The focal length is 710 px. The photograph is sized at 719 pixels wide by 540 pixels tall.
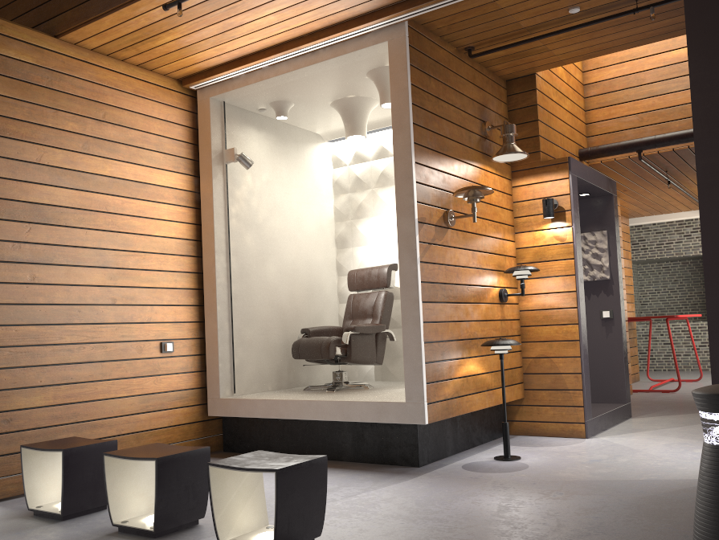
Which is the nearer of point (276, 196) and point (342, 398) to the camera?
point (342, 398)

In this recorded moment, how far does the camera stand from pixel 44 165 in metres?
4.80

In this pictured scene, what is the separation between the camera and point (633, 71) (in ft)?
23.1

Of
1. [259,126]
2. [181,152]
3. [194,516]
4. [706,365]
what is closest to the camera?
[194,516]

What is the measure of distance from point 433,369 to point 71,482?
7.59 feet

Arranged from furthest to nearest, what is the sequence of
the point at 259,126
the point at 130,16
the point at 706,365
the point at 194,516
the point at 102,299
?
the point at 706,365, the point at 259,126, the point at 102,299, the point at 130,16, the point at 194,516

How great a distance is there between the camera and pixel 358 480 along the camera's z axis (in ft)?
14.8

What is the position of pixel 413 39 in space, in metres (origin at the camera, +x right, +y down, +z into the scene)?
(0.37, -1.57, 4.91)

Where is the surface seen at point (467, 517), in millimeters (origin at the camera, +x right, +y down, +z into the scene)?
(540, 1230, 3510)

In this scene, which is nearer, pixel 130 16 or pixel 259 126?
pixel 130 16

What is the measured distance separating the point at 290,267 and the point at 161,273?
136 cm

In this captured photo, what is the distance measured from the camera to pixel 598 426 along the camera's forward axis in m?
5.98

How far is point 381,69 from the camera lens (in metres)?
5.39

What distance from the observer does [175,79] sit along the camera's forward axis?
582cm

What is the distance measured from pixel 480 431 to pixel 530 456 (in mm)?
644

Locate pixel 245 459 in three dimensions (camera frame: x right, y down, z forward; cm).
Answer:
(-52, 86, 322)

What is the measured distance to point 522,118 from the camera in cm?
617

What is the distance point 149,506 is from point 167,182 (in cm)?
278

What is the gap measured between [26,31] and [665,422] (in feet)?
19.8

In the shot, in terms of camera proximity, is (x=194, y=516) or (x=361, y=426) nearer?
(x=194, y=516)

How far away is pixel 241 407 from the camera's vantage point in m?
5.52

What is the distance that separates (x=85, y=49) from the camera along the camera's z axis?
5.14 metres

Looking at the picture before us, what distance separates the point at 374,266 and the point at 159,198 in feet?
6.52
